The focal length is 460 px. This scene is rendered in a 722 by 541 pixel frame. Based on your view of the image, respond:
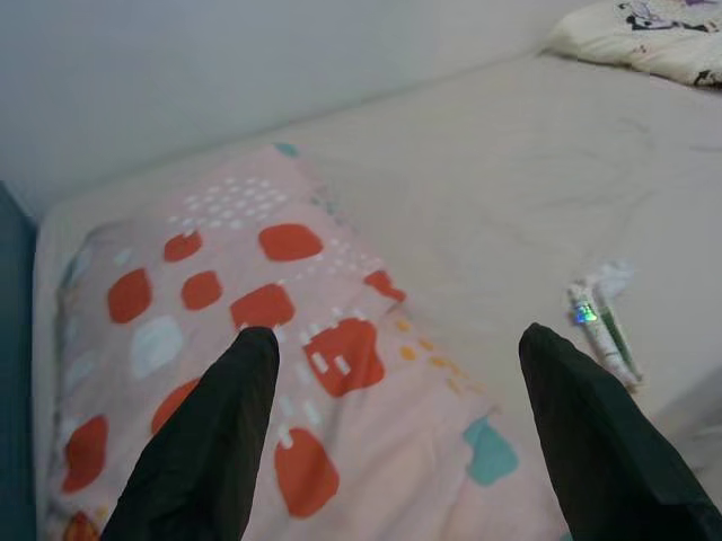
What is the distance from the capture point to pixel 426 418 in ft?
1.07

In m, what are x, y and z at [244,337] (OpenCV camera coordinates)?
(-0.027, 0.015, 0.103)

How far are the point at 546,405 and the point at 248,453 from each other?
60 millimetres

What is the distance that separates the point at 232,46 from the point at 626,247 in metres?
0.77

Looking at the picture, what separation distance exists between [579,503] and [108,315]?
0.45 metres

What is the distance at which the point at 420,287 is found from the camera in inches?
23.69

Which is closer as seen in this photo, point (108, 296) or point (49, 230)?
point (108, 296)

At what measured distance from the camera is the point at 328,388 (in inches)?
13.21

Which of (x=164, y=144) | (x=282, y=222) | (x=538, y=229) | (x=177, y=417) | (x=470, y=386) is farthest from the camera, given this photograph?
(x=164, y=144)

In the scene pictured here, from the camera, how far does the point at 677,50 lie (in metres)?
0.99

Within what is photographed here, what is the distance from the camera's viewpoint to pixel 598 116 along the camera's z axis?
0.90 metres

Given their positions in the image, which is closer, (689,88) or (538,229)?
(538,229)

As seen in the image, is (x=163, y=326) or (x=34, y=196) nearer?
(x=163, y=326)

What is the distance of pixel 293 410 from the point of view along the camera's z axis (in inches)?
12.78

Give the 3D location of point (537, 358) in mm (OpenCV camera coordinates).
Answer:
(38, 19, 100)

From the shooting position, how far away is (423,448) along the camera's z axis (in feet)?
1.01

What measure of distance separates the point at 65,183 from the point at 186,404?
965 millimetres

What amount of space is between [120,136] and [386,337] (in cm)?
74.4

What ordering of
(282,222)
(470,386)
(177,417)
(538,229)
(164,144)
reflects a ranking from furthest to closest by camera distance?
(164,144), (538,229), (282,222), (470,386), (177,417)

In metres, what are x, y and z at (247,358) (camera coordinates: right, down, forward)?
(-0.023, 0.018, 0.092)

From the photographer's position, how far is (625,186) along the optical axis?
736 mm

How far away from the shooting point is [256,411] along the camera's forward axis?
0.09 m

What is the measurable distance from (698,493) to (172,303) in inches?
16.35
